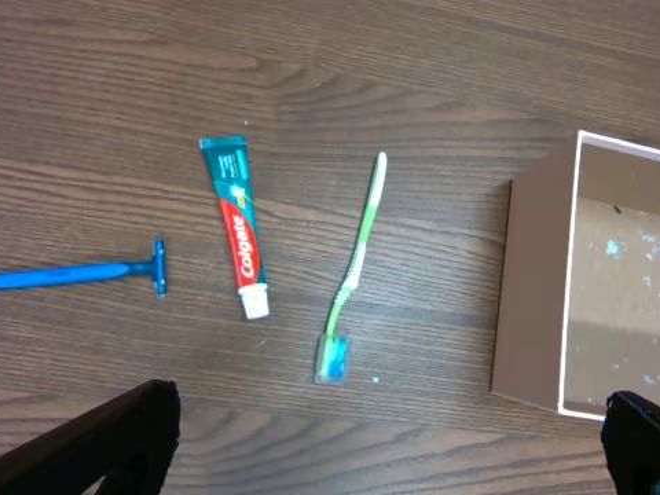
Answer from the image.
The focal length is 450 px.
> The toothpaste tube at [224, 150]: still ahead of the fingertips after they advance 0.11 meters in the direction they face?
Yes.
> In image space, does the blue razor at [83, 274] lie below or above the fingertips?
In the frame, the blue razor at [83, 274] is above the fingertips.
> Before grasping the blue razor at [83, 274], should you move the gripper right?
No.
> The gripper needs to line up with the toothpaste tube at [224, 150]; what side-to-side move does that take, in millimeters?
Maybe 128 millimeters left.
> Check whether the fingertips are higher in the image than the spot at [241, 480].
Yes.
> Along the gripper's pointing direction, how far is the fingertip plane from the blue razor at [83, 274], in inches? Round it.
8 inches from the fingertips.
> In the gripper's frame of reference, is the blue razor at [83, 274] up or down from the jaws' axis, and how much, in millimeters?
Move the gripper 79 millimeters down.
